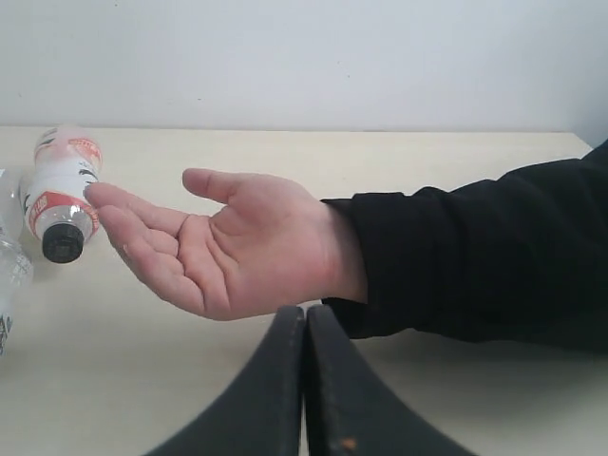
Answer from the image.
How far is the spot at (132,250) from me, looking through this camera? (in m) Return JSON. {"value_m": 0.240}
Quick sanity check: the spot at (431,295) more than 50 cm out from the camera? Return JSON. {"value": false}
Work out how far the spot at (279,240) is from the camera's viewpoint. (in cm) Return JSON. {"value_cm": 25.7}
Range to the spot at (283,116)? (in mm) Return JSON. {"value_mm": 684}
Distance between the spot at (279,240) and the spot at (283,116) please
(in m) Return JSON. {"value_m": 0.454}
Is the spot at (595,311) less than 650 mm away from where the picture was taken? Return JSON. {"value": true}
